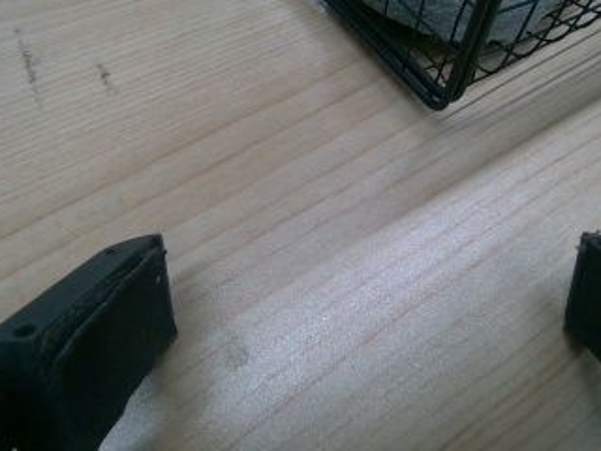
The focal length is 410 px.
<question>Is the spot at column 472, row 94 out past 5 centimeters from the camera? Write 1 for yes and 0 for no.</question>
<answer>1</answer>
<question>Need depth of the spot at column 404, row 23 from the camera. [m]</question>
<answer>0.134 meters</answer>
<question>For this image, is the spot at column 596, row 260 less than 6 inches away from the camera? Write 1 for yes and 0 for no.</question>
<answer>1</answer>
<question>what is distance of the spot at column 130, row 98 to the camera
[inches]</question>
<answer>5.3 inches</answer>
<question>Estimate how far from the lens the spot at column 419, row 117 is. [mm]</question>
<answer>125 millimeters</answer>
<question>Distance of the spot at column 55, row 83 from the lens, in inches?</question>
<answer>5.5 inches</answer>
